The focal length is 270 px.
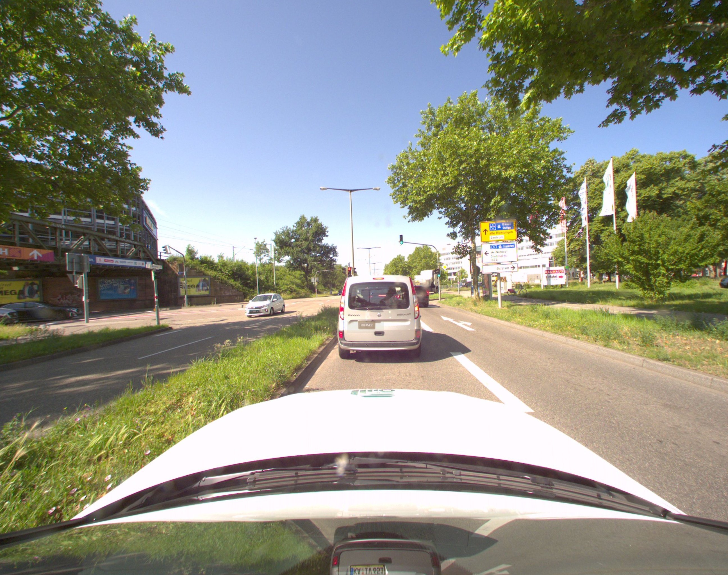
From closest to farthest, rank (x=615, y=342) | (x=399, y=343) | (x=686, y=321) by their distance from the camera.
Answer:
1. (x=399, y=343)
2. (x=615, y=342)
3. (x=686, y=321)

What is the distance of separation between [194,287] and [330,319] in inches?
1453

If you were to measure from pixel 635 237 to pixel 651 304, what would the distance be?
3.45m

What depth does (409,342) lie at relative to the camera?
17.8 feet

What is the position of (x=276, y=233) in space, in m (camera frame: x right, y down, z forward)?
(-24.40, -13.67, 71.48)

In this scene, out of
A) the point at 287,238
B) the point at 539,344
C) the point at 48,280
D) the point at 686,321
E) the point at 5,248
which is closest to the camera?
the point at 539,344

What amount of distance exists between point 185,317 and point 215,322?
234 inches

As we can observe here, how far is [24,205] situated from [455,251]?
21.6 meters

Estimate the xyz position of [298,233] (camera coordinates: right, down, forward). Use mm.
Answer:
(-18671, -13746, 71779)

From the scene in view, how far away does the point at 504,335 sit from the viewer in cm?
826

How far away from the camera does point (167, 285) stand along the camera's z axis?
3754 centimetres

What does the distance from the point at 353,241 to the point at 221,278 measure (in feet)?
90.8

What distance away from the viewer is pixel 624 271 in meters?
15.5

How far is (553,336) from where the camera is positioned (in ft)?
24.7

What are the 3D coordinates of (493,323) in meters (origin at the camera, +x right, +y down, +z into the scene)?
(5.05, 1.48, 11.03)

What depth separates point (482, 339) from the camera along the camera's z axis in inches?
302

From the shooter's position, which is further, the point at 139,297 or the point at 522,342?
the point at 139,297

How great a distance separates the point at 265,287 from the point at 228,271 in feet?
20.3

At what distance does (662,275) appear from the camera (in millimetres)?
14451

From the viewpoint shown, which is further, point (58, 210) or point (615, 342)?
point (58, 210)

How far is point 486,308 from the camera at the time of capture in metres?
14.5

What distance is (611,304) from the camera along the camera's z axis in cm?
1503

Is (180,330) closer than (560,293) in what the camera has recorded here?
Yes
